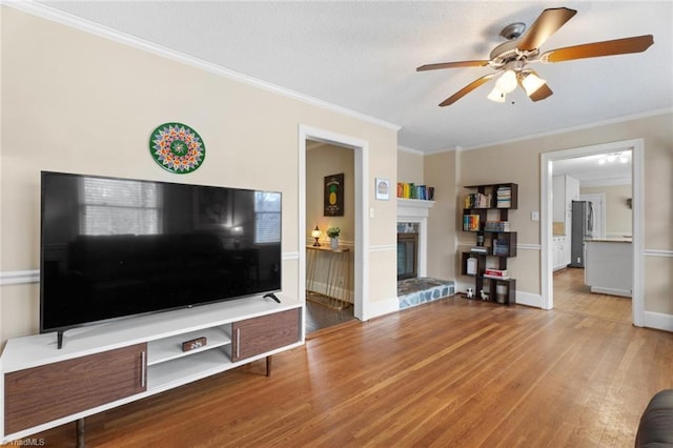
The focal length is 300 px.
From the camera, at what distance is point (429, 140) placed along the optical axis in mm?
4605

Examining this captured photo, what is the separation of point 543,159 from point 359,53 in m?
3.35

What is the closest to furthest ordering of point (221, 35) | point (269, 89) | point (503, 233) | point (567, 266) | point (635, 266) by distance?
point (221, 35)
point (269, 89)
point (635, 266)
point (503, 233)
point (567, 266)

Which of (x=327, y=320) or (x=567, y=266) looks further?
(x=567, y=266)

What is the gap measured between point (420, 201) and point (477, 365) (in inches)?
116

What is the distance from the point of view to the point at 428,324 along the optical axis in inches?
137

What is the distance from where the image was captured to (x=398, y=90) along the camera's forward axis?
2.86m

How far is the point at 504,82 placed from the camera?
6.58 feet

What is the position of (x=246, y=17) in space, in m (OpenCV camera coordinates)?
(-0.55, -1.27, 1.86)

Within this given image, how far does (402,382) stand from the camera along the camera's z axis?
2.22 meters

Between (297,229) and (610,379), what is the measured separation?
2784mm

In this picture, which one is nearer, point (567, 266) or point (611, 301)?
point (611, 301)

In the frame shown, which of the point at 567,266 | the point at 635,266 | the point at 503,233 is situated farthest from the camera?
the point at 567,266

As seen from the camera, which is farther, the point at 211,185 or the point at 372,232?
the point at 372,232

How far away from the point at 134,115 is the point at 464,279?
4.81 metres

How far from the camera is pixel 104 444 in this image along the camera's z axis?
1.60 meters

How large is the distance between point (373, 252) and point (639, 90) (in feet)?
9.90

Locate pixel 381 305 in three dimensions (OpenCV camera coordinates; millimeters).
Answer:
(562, 1025, 3787)

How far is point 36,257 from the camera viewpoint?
5.82 ft

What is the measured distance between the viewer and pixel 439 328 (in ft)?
10.9

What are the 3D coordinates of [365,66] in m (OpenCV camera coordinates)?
(0.23, -1.27, 2.43)

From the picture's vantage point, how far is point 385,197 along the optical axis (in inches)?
152

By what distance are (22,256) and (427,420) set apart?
256 cm
